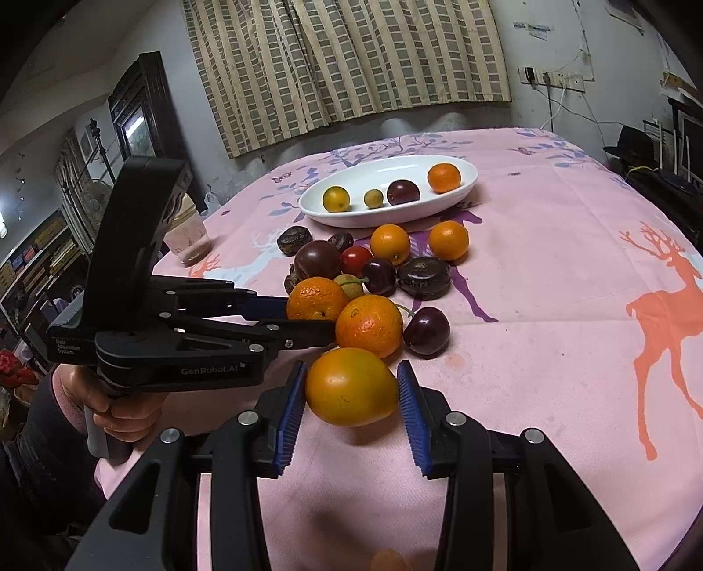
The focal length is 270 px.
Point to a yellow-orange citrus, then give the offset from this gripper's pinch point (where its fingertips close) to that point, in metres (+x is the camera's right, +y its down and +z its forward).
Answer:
[352, 387], offset (-0.001, -0.002, -0.028)

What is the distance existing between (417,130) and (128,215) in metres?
1.239

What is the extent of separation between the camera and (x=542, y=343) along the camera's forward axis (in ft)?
0.446

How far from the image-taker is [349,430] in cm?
13.5

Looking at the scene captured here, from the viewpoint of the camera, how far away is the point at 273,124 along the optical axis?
1.100 meters

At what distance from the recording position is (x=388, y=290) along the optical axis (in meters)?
0.213

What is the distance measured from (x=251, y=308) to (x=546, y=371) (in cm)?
19.7

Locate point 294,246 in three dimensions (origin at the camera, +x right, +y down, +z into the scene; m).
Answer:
(-0.069, -0.063, 0.311)

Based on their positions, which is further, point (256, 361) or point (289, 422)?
point (256, 361)

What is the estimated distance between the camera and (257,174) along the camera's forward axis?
53.73 inches

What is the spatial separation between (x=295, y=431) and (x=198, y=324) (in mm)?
74

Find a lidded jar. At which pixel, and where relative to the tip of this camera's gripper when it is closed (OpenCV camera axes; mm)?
(189,237), offset (-274, -140, 256)

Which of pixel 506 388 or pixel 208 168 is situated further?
pixel 208 168

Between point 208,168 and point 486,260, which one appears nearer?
point 486,260

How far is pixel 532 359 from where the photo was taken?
0.430ft

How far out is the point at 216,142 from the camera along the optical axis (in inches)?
49.94

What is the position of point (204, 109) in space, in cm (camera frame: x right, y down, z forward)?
(-87.7, -112.1, 111.5)

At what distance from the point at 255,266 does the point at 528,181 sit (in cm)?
39.9

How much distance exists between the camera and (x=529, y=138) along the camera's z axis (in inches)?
19.42
